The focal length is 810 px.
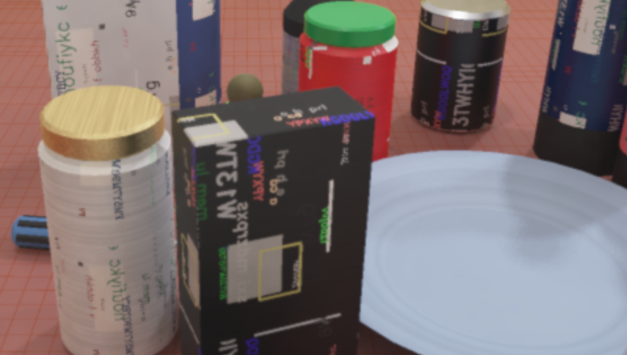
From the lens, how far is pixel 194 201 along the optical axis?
13.62 inches

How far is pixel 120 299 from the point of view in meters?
0.42

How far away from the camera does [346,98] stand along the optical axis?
376 mm

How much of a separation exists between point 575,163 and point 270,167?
0.38 m

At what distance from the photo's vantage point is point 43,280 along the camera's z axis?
511 millimetres

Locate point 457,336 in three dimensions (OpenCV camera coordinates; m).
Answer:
(0.080, 0.089, 0.477)

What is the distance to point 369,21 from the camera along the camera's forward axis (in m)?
0.58

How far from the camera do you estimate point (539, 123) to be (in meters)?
0.68

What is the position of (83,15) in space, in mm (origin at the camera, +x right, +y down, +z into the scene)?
(-154, -109, 527)

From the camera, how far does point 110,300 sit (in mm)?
420

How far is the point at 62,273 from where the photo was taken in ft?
1.38

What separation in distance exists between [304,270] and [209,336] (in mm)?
54

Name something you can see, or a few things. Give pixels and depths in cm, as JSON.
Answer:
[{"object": "jar", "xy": [110, 222], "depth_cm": 39.7}, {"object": "ball", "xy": [244, 88], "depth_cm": 72.6}, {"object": "box", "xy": [270, 239], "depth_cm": 36.9}]
